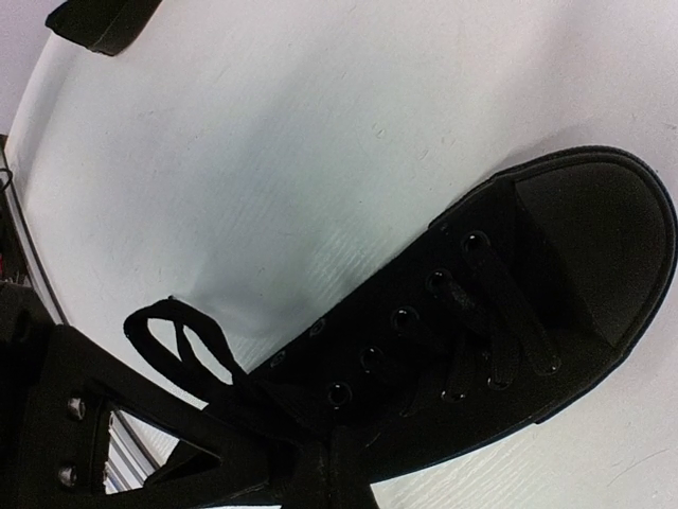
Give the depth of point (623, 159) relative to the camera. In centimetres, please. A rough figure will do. 9 centimetres.
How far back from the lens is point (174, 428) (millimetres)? 95 millimetres.
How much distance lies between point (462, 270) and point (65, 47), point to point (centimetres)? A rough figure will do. 49 centimetres.
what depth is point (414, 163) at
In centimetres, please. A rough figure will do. 16 centimetres.
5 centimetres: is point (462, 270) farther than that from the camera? Yep.
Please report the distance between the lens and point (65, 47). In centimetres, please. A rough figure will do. 31 centimetres.
